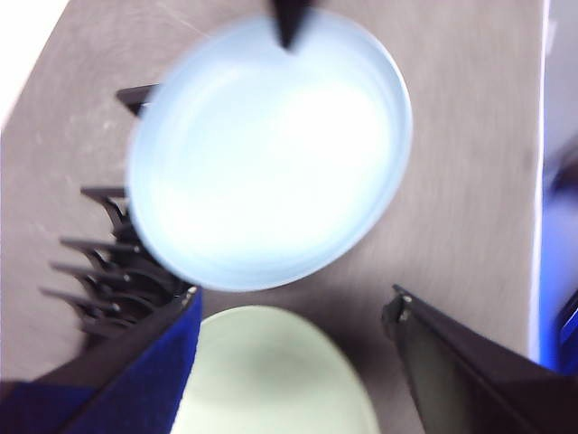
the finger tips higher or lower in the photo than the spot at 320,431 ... Higher
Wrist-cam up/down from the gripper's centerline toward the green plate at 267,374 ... Down
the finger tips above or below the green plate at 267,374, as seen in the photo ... Above
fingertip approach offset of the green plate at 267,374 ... 5.9 inches
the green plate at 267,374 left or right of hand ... Left
